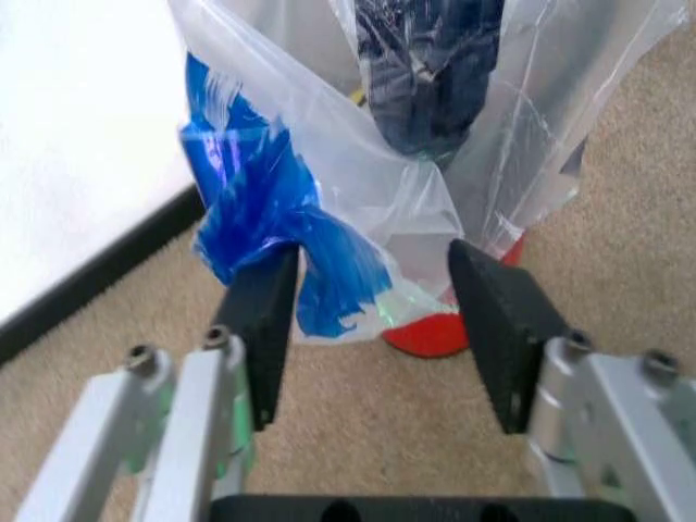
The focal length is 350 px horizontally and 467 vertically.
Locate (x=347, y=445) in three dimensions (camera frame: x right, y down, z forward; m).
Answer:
(0.003, 0.149, 0.385)

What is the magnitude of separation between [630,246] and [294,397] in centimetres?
40.6

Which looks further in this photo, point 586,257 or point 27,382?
point 27,382

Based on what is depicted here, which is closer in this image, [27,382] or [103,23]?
[103,23]

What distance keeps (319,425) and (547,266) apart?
29.8cm

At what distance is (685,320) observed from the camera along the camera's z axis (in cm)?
34.9

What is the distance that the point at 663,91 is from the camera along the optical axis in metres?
0.461

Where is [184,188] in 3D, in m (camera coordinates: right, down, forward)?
(-0.244, -0.085, 0.536)

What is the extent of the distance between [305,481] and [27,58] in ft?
1.472

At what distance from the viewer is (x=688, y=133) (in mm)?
427

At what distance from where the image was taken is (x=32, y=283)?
0.507 meters

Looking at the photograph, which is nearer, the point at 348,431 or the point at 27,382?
the point at 348,431

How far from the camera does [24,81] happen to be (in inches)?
14.96

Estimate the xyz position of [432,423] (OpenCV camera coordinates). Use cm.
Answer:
(9.3, 12.7, 37.3)

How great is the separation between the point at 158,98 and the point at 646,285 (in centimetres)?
59.3

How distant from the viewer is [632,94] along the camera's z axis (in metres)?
0.473

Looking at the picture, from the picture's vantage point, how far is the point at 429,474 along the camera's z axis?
13.89 inches

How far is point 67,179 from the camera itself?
1.485 feet

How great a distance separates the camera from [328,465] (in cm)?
38.1

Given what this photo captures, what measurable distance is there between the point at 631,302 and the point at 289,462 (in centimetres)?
38.9

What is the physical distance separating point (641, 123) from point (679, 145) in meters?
0.045
